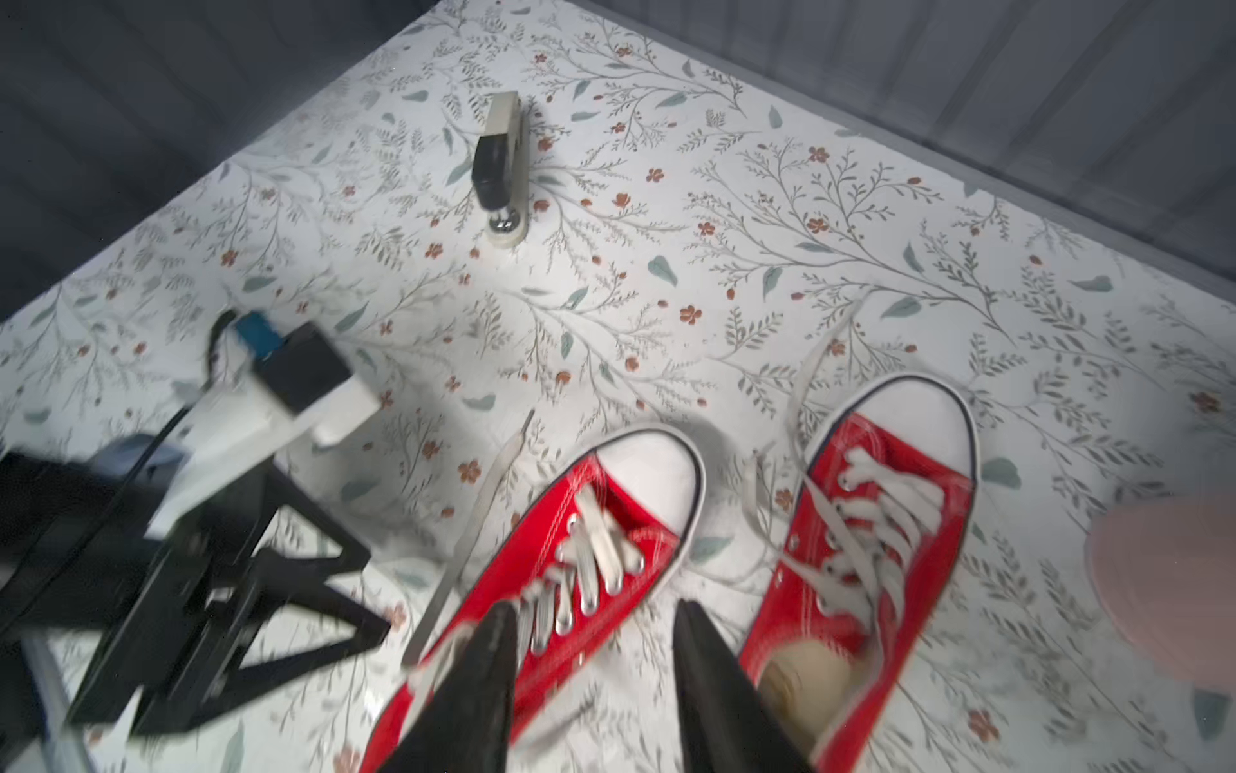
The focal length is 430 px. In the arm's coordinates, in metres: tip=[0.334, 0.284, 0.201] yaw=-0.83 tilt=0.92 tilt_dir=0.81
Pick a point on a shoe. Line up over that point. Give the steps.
Shoe: pixel (599, 543)
Going straight down, the gripper lands at: (625, 614)
Offset right in the picture ≈ -0.013 m
Offset up in the picture ≈ 0.032 m
Picture right, in the arm's axes = (cos(yaw), sin(yaw)) = (cos(-0.83), sin(-0.83)) = (0.675, -0.738)
Picture up, in the arm's axes = (-sin(yaw), cos(yaw)) = (0.738, 0.675)
Move = offset right × picture right + offset up × picture up = -0.013 × (0.675, -0.738) + 0.032 × (0.738, 0.675) = (0.015, 0.031) m
Target = tip + move = (0.334, 0.284) + (0.015, 0.031) = (0.349, 0.315) m
Distance to move = √(0.015² + 0.031²) = 0.034 m
Lined up already (within 0.02 m)? 0.034 ≥ 0.02, so no
